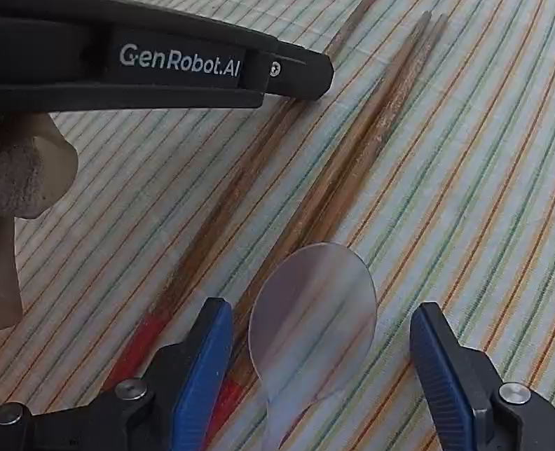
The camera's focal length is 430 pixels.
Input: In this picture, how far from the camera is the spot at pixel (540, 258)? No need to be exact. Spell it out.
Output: Five inches
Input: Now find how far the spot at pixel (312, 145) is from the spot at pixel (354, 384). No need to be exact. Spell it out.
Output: Three inches
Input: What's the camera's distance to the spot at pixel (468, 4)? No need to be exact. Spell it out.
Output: Seven inches
